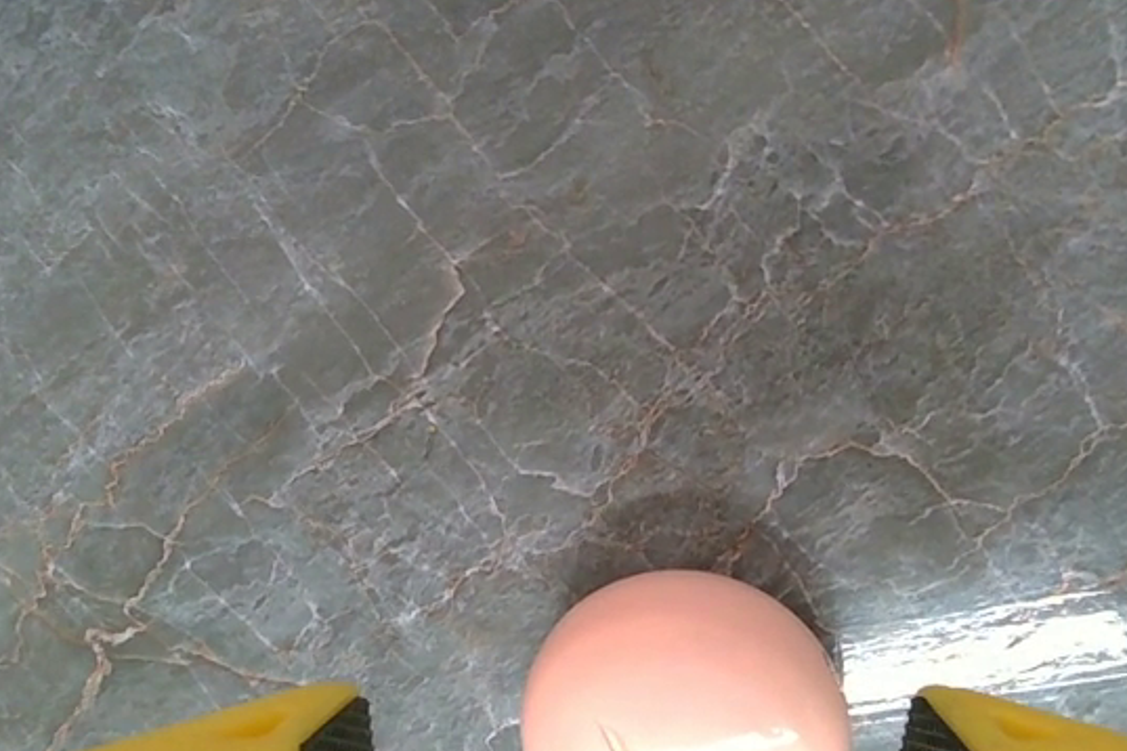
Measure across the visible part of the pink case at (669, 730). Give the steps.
Real span: about 4.8 cm
Opposite edges: (521, 730), (848, 730)
Span in the image = 848 - 521 = 327 px
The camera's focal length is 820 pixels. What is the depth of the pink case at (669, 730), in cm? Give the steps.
Distance from the camera = focal length * real span / span in the image = 820 * 4.8 / 327 = 12.0 cm
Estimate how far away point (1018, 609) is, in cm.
12.2
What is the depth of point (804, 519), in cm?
12.5
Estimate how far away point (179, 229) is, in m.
0.134
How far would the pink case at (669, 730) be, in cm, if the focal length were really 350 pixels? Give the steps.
Distance from the camera = focal length * real span / span in the image = 350 * 4.8 / 327 = 5.1 cm
